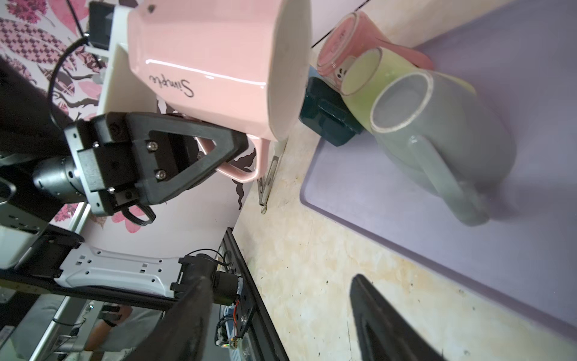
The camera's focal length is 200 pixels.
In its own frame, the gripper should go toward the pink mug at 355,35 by 9.1 cm right and 11.9 cm up.
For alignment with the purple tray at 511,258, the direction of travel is right.
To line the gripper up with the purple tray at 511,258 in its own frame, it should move 17.2 cm right and 3.3 cm down.
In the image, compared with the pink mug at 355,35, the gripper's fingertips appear lower.
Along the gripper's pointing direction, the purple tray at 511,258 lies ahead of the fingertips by 4.8 cm.
